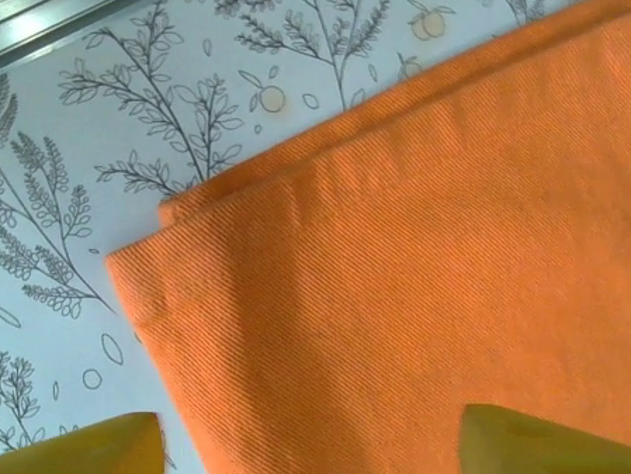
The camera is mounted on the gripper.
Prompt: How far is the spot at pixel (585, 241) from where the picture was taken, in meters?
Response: Depth: 0.222 m.

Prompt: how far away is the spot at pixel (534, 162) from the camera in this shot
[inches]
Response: The spot at pixel (534, 162) sits about 8.5 in away.

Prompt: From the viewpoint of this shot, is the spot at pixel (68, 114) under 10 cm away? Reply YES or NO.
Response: NO

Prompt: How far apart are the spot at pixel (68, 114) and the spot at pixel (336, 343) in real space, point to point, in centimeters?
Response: Roughly 11.7 cm.

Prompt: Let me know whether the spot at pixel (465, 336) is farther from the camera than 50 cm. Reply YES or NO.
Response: NO

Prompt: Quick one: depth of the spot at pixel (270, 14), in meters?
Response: Maybe 0.190 m.

